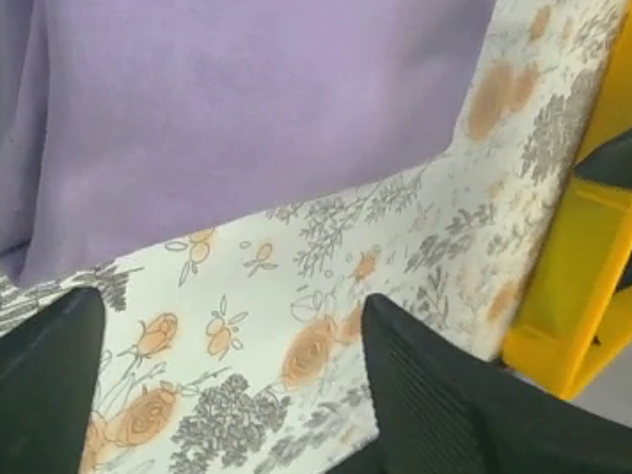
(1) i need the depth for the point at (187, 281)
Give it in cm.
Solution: 25.9
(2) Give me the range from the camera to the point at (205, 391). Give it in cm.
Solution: 29.9
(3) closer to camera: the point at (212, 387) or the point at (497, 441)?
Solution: point at (497, 441)
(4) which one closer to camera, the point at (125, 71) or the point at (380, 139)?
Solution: point at (125, 71)
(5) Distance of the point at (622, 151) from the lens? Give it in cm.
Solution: 20.6
